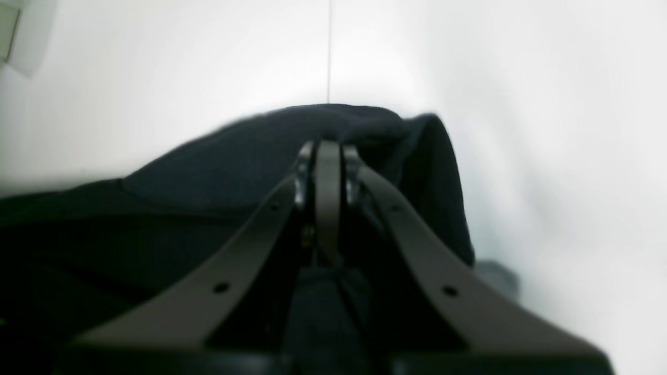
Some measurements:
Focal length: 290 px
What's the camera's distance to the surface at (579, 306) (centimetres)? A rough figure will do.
18cm
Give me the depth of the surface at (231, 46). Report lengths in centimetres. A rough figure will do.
25cm
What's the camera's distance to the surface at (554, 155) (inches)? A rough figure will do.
7in
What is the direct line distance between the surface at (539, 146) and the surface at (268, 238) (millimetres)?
197mm
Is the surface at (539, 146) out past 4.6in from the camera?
yes
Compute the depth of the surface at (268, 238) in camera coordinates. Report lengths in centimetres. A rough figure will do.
7cm
